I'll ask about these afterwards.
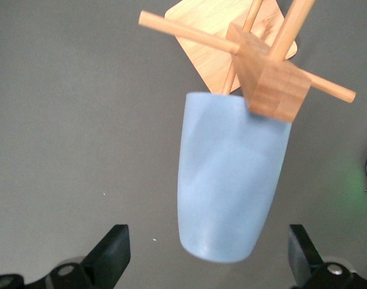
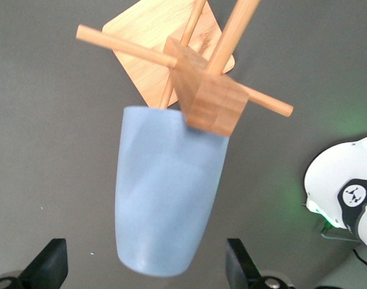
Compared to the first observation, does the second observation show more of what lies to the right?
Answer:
yes
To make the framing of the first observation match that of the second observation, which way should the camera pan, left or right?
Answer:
right
